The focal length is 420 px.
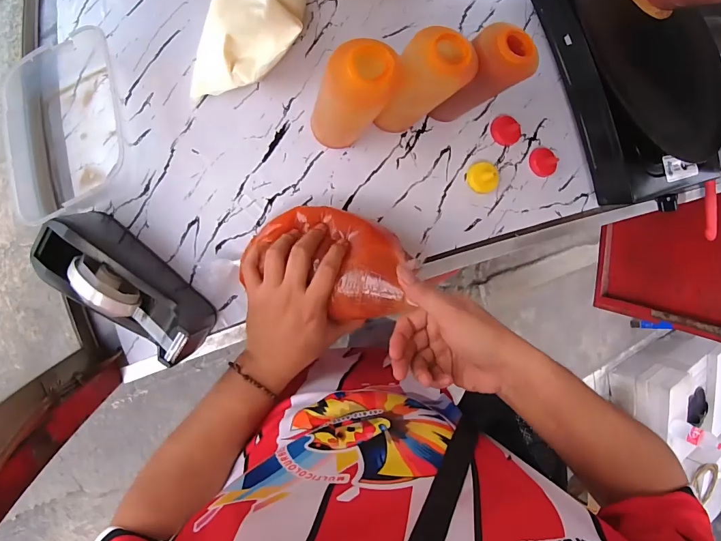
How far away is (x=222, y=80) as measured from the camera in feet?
1.332

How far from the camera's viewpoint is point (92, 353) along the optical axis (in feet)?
1.320

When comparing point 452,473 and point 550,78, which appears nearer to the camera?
point 452,473

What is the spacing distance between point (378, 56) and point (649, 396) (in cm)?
220.5

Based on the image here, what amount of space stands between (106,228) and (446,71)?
38.4 cm

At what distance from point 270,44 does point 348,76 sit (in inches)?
7.04

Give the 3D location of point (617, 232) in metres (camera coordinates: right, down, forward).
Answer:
(0.964, -0.172, 1.371)

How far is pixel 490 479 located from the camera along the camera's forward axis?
278mm

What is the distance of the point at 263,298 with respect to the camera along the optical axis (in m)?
0.408

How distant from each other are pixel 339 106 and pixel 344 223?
0.132m

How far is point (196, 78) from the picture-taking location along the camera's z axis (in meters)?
0.412

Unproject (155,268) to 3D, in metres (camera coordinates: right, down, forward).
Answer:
(-0.223, -0.008, 0.418)

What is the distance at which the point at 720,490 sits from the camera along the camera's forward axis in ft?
5.073

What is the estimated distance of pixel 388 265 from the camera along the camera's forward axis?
39.6cm

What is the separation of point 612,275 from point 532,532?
146.3 centimetres

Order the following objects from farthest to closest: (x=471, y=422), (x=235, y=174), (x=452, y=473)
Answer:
(x=235, y=174) → (x=471, y=422) → (x=452, y=473)

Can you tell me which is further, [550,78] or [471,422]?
[550,78]

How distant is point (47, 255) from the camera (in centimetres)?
31.9

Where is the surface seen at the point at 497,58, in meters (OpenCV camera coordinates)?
(0.114, -0.188, 0.317)

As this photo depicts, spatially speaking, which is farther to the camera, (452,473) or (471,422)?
(471,422)

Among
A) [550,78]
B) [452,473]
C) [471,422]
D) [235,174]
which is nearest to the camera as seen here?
[452,473]

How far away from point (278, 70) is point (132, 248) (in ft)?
0.841

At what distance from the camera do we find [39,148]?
1.282 ft
